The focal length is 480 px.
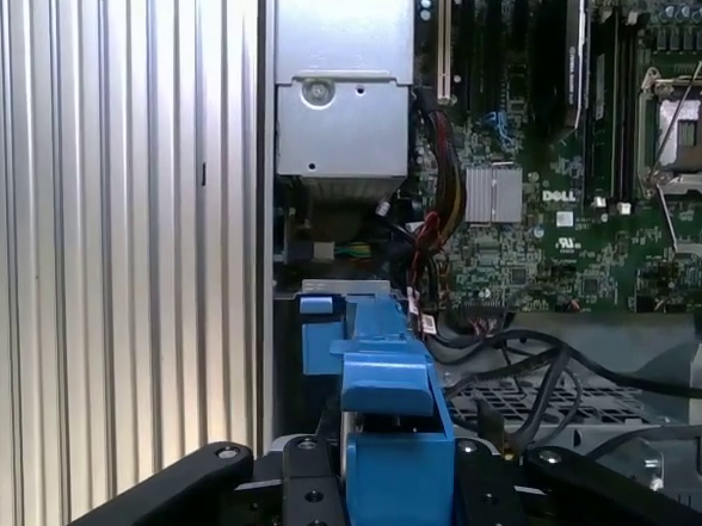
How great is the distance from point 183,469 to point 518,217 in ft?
1.080

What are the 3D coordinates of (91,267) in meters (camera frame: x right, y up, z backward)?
(-0.214, -0.004, -0.381)

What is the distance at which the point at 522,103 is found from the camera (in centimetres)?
37.5

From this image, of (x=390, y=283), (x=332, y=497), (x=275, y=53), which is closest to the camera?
(x=332, y=497)

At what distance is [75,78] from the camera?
14.96 inches

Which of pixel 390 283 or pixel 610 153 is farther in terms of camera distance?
pixel 610 153

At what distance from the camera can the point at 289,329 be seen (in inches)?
9.77

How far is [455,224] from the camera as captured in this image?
31.8cm

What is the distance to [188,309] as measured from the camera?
0.388 meters

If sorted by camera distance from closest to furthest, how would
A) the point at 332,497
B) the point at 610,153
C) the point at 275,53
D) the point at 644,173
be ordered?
the point at 332,497
the point at 275,53
the point at 610,153
the point at 644,173

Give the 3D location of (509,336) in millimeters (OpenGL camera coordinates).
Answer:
(126, -59, -378)

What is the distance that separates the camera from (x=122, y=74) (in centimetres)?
38.2

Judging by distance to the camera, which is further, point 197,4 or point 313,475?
point 197,4

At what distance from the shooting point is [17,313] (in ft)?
1.252

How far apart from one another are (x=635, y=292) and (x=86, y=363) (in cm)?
45.3

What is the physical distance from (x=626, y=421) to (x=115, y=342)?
0.383 m

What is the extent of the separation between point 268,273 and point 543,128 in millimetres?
239

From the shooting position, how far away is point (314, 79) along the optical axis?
0.225 metres

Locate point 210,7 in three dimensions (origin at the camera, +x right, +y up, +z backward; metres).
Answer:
(-0.116, 0.211, -0.387)

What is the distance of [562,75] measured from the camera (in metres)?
0.311

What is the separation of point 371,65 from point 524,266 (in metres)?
0.222

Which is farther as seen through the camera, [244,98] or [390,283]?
[244,98]

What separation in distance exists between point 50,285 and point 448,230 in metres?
0.321
